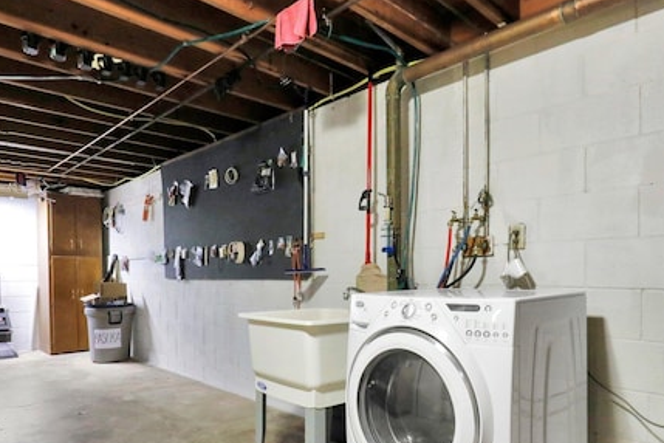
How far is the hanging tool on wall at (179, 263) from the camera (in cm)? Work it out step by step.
Endpoints: (179, 246), (178, 280)
True size ≈ 33.5 cm
Apparent size = sqrt((179 - 178)^2 + (280 - 246)^2) = 34 px
Focal length ≈ 440 px
Distance = focal length * true size / apparent size = 440 * 33.5 / 34 = 433.5 cm
